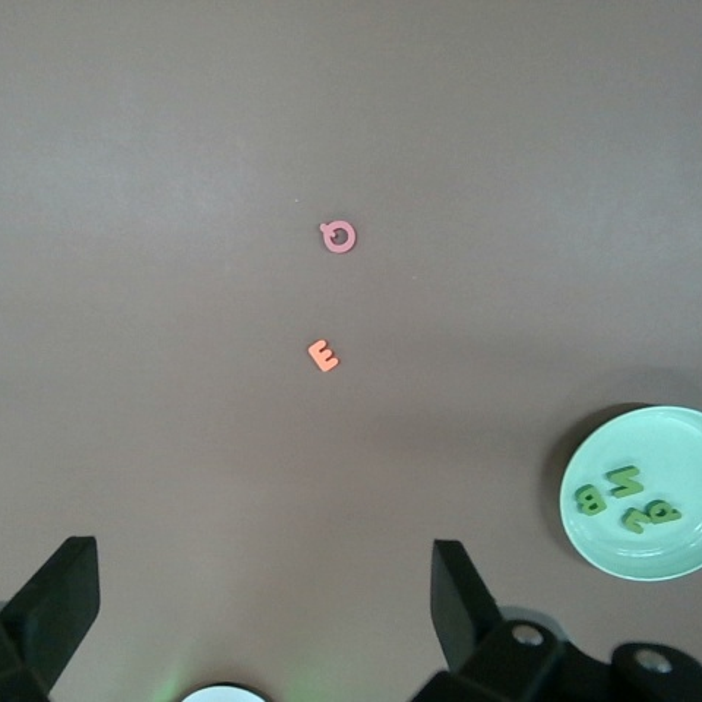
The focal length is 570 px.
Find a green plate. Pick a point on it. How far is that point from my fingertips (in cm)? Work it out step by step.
Where the fingertips would meet: at (264, 571), depth ≈ 16.4 cm
Green plate: at (693, 451), depth ≈ 60.9 cm
Forward = object depth - fingertip depth = 60.9 - 16.4 = 44.5 cm
Right of the fingertips ≈ 43.7 cm
Down from the fingertips ≈ 4.0 cm
Total distance = sqrt(forward^2 + right^2 + down^2) = sqrt(44.5^2 + 43.7^2 + 4.0^2) = 62.5 cm
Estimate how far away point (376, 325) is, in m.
0.610
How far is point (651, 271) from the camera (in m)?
0.583
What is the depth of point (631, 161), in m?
0.565
